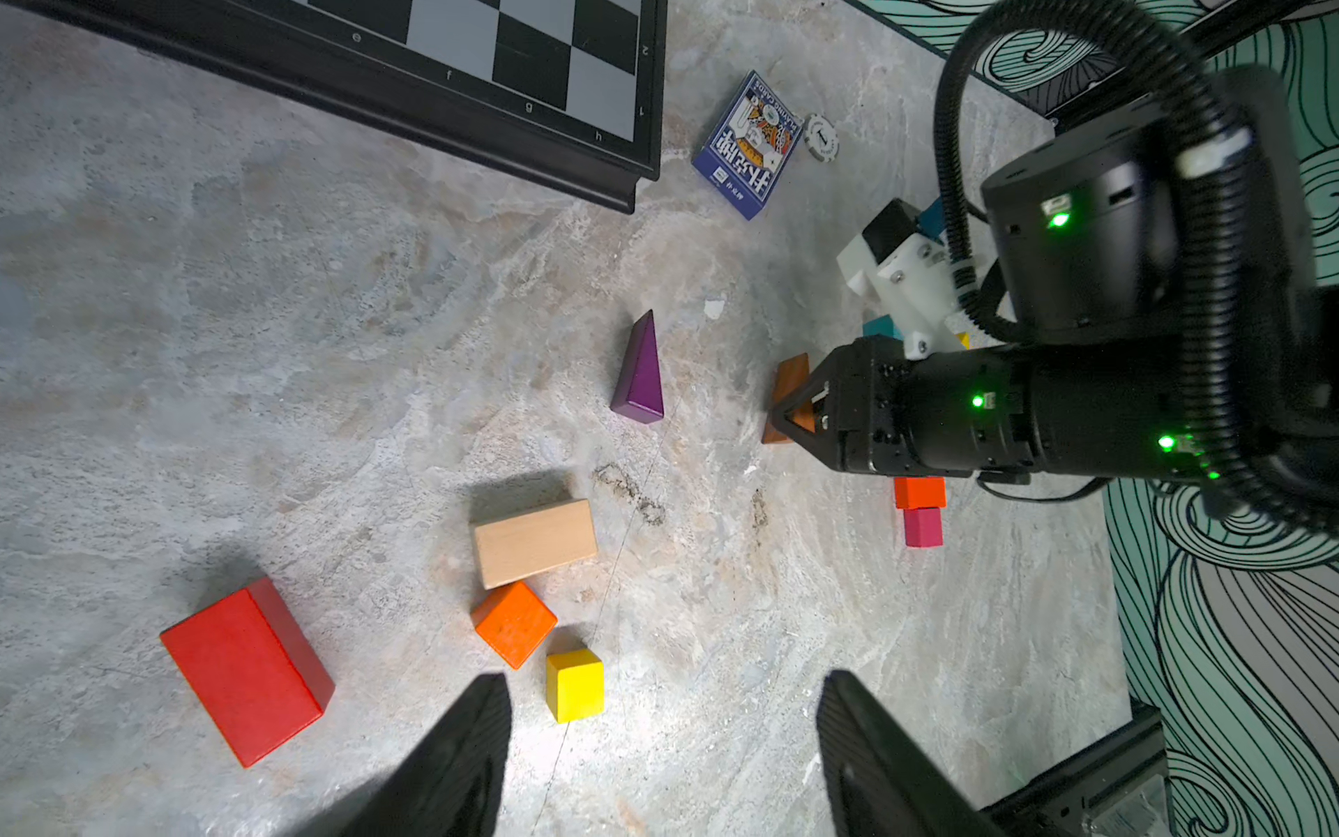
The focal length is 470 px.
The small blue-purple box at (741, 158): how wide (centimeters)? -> My estimate is 5.8 cm.
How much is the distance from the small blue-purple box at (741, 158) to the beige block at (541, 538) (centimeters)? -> They're about 28.0 cm apart.
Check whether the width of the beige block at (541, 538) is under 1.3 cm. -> no
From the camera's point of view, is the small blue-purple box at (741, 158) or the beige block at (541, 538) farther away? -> Looks like the small blue-purple box.
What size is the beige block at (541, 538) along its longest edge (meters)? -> 0.057 m, roughly.
